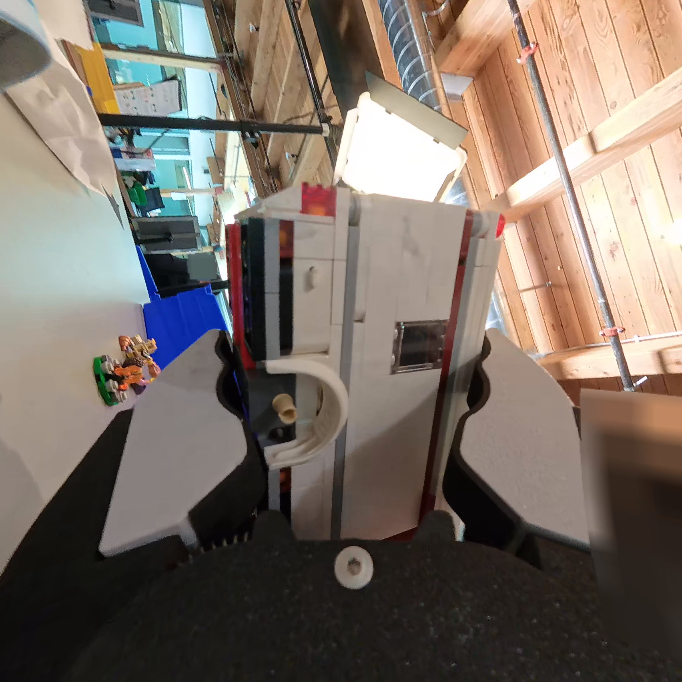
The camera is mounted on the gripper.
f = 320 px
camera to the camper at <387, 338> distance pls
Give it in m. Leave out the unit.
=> 0.09
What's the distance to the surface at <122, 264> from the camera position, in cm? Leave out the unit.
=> 43
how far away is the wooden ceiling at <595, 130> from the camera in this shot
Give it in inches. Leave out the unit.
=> 67
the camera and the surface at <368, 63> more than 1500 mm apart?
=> yes
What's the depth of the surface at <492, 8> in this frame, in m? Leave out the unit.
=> 2.15
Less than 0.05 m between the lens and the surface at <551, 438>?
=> no
